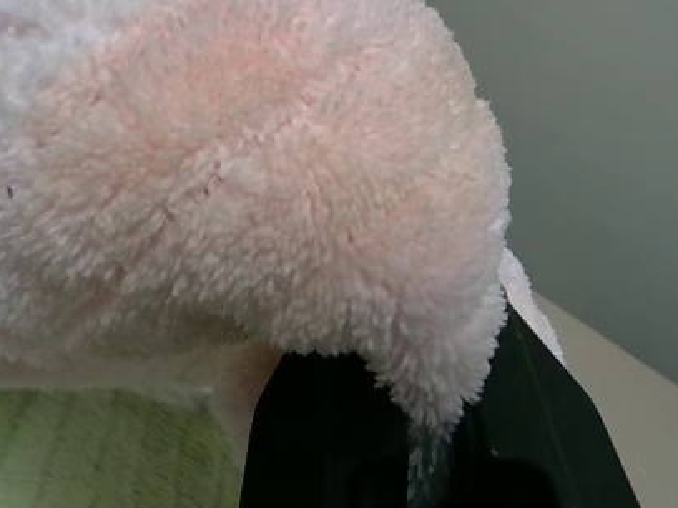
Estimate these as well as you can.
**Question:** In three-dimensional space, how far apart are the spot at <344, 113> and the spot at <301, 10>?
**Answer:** 0.012m.

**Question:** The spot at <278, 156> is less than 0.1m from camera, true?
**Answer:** Yep.

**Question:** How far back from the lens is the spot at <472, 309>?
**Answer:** 0.063m.

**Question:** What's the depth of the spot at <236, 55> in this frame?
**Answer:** 0.064m.

